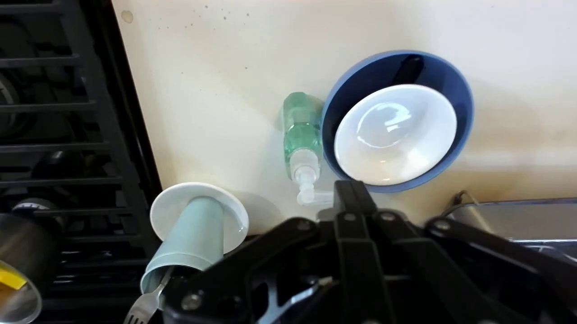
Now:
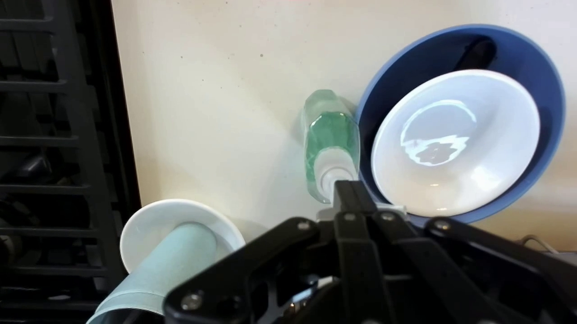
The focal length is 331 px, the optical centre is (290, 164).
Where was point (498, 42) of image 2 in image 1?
[425, 59]
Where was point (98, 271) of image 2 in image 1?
[135, 237]
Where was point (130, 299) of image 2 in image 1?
[170, 259]
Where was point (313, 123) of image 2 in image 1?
[288, 129]
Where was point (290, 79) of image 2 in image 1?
[270, 85]
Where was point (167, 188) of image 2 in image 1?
[180, 170]
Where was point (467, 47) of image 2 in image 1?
[402, 62]
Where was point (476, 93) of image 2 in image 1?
[409, 98]
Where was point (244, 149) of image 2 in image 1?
[238, 139]
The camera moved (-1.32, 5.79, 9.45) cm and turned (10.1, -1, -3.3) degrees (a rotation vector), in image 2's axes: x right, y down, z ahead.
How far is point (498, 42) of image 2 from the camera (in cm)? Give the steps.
Match in image 1: (425, 59)
Lens distortion: small
With the camera's turn undone = (425, 59) rotated by (-10.1, 1, 3.3) degrees = (431, 128)
Shift in y = 128 − 42 = 86 px
Pixels from centre = 128 − 164 = -36 px
Depth = (focal length × move down − pixels from centre × move ahead) / shift = (331 × 5.79 − (-36) × 9.45) / 86 = (1916.49 − (-340.2)) / 86 = 2256.69 / 86 = 26.2 cm
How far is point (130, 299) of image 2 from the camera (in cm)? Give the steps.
Match in image 1: (170, 259)
Lens distortion: small
With the camera's turn undone = (170, 259) rotated by (-10.1, 1, 3.3) degrees = (161, 318)
Shift in x = 161 − 130 = 31 px
Pixels from centre = 161 − 290 = -129 px
Depth = (focal length × move right − pixels from centre × move ahead) / shift = (331 × (-1.32) − (-129) × 9.45) / 31 = (-436.92 − (-1219.05)) / 31 = 782.13 / 31 = 25.2 cm
